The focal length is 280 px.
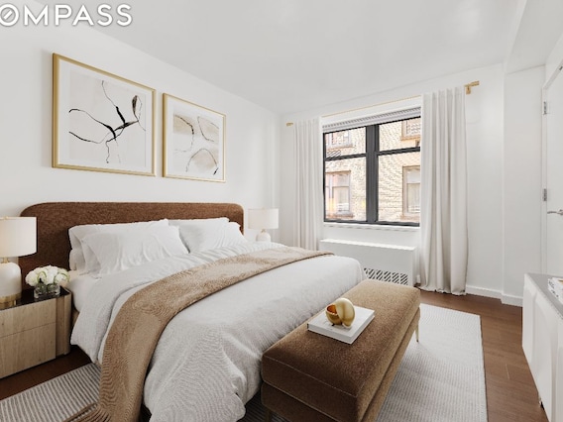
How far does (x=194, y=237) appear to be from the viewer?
2772 millimetres

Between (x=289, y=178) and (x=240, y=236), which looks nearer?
(x=240, y=236)

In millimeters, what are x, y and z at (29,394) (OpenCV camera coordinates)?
(-1439, 1049, 1616)

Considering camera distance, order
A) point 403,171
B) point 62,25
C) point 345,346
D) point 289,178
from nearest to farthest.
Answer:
point 345,346 < point 62,25 < point 403,171 < point 289,178

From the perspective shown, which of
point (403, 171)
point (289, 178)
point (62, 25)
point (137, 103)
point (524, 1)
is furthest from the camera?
point (289, 178)

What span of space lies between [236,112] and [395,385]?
361 cm

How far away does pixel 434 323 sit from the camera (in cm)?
249

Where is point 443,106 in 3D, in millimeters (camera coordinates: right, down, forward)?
(1948, -1257, 3333)

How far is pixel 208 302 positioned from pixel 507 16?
319 cm

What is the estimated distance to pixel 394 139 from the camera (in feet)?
12.9

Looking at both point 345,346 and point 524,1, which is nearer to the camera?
point 345,346

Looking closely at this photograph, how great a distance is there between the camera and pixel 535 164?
2766mm

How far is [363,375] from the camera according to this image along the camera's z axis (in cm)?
109

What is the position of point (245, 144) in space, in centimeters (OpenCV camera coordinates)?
(-53, -99, 414)

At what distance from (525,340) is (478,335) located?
0.77m

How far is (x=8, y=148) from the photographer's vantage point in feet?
6.82

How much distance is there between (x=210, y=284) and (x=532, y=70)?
3653 mm

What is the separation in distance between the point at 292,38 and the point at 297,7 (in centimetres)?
42

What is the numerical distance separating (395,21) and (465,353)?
2686mm

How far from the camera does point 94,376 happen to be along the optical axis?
178 centimetres

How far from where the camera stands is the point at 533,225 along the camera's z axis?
2783 millimetres

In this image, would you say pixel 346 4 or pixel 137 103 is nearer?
pixel 346 4

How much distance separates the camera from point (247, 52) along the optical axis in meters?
2.89
